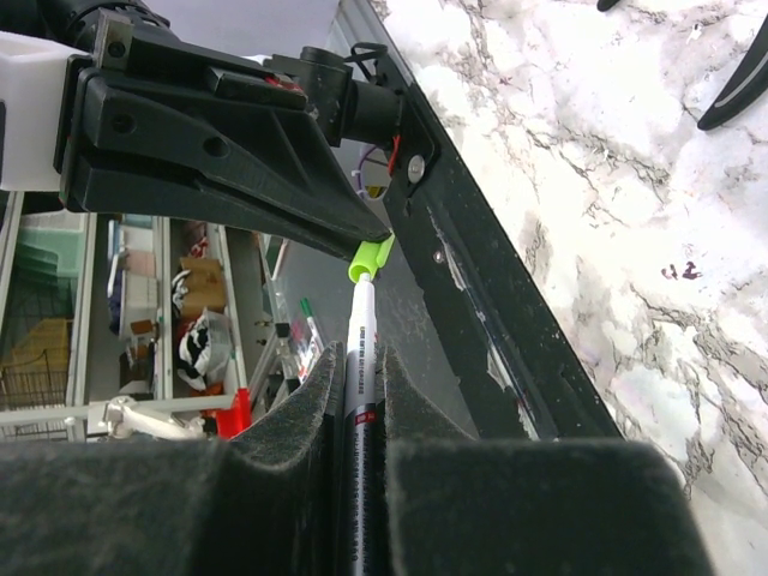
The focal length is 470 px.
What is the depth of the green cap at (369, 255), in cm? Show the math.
True span ≈ 1.3 cm
Edges: (358, 250), (384, 263)
Apparent span = √((384 − 358)² + (263 − 250)²) = 29 px
Depth = focal length × true span ÷ apparent span = 470 × 1.3 ÷ 29 = 21.1 cm
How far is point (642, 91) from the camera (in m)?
0.283
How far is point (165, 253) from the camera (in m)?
2.451
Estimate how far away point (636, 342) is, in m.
0.284
